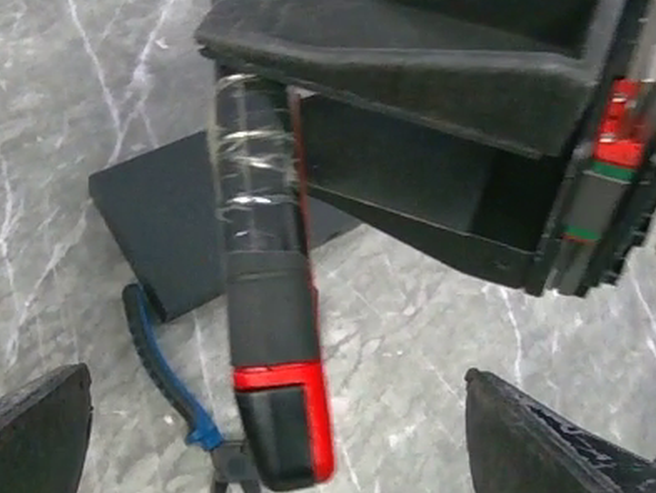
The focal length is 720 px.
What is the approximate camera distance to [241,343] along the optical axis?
0.126 meters

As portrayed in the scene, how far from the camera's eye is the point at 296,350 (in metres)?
0.125

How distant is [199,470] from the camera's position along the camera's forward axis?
41.9 centimetres

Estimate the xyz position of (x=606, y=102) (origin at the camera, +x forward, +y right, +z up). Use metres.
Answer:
(0.133, 0.050, 0.026)

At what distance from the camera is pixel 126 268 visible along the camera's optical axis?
0.451 meters

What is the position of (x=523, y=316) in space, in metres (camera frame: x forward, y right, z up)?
(0.534, 0.144, -0.052)

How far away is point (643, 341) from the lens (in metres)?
0.561

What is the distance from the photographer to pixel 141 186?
44.8 cm

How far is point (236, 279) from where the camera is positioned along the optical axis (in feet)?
0.427

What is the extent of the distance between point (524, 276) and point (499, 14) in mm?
63

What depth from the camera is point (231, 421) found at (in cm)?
43.6

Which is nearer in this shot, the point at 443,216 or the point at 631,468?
the point at 631,468

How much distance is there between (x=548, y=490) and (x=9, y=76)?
0.470m

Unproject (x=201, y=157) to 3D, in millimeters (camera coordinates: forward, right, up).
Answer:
(469, -83, 57)

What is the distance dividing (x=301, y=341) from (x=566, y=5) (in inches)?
3.12

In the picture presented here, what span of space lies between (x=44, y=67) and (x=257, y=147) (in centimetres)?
39.7

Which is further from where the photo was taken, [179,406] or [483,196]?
[179,406]

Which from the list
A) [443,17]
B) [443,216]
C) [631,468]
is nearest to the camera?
[631,468]

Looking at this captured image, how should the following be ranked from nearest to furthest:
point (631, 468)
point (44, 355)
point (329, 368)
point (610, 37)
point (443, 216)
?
point (631, 468) < point (610, 37) < point (443, 216) < point (44, 355) < point (329, 368)

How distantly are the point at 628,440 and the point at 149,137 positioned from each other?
40.4cm

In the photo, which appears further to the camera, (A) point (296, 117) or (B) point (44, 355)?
(B) point (44, 355)

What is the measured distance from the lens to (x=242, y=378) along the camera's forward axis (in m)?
0.125

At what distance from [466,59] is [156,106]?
40.0 cm
